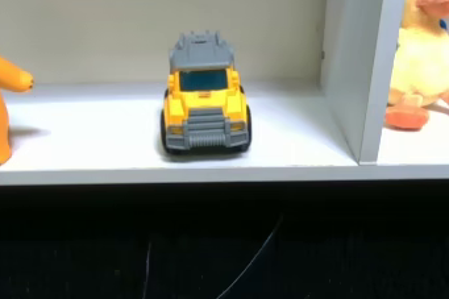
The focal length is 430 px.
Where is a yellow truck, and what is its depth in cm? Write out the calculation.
Position in the image: (207, 121)
Opposite edges: (164, 94), (242, 90)
Apparent span = sqrt((242 - 164)^2 + (94 - 90)^2) = 78 px
Physical span: about 5.3 cm
Depth = focal length * physical span / apparent span = 430 * 5.3 / 78 = 29.2 cm
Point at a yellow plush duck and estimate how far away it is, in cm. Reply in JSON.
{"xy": [427, 62], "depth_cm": 33.4}
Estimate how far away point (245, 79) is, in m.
0.45
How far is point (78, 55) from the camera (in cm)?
44.4
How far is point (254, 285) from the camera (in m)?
0.33
